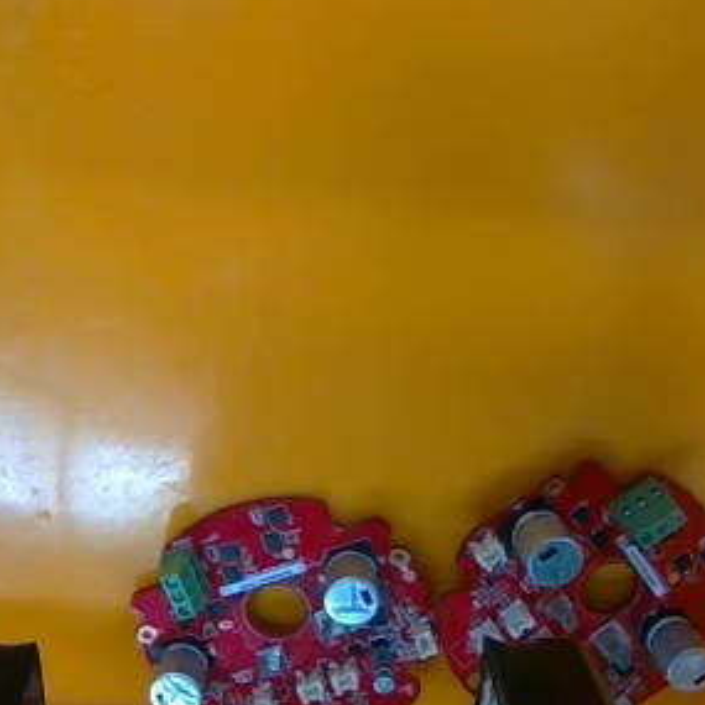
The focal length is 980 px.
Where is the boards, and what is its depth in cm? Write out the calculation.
Pixel: (288, 649)
Edge pixels: (146, 658), (428, 597)
Size in the image = sqrt((428 - 146)**2 + (658 - 597)**2) = 289 px
Physical size ~ 9.1 cm
Distance = focal length * physical size / size in the image = 980 * 9.1 / 289 = 30.9 cm
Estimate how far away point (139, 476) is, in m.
0.29
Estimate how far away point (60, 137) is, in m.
0.26
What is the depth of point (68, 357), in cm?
27.9
